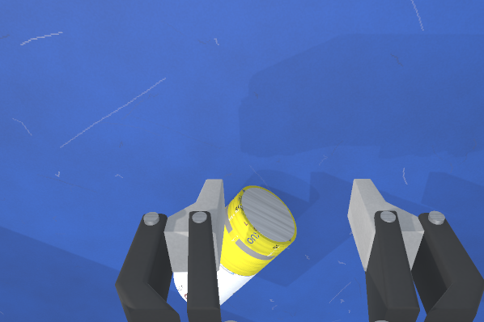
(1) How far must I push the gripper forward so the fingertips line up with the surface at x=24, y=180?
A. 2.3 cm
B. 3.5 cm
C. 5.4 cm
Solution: B
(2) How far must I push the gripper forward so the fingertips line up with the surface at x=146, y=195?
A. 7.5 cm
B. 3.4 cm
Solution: B
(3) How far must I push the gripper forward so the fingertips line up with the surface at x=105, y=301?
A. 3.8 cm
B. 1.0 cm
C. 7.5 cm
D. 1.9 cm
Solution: A
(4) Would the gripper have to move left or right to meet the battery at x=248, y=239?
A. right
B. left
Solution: B
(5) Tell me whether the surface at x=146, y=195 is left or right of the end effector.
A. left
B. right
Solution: A
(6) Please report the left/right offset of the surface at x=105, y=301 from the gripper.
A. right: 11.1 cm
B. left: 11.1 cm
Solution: B
